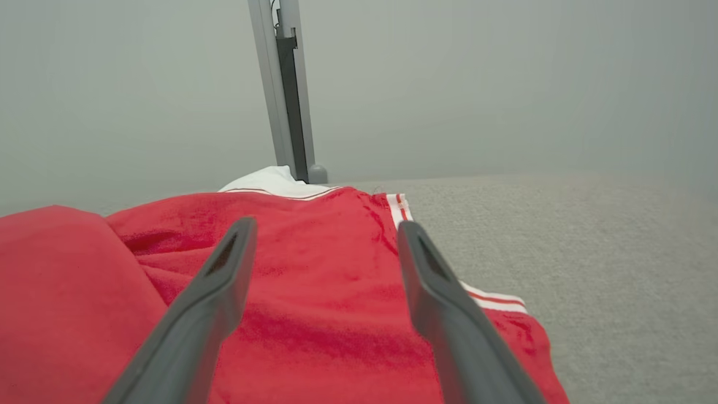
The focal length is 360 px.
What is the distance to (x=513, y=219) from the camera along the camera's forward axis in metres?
0.31

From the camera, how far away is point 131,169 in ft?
2.34

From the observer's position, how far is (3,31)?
0.60 m

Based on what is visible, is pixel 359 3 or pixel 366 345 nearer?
pixel 366 345

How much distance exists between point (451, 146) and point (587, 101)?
0.25 meters

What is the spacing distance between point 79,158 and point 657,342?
90.9cm

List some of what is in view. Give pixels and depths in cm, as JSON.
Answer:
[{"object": "red garment", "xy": [318, 316], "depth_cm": 19.9}]

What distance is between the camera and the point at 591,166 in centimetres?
74.4

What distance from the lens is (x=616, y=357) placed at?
186 mm

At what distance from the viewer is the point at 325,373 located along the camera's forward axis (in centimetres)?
18.0

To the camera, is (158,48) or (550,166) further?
(550,166)

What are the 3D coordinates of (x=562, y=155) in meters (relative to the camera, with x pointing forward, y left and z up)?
(0.736, -0.398, 0.088)

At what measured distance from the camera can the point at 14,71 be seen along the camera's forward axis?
625 mm

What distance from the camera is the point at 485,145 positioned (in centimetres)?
72.6

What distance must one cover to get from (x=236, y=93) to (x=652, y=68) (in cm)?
74.2

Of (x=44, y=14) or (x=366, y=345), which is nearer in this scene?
(x=366, y=345)

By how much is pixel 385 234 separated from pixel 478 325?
0.676 ft

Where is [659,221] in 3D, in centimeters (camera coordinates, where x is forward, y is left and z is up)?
(30.4, -24.7, -1.7)
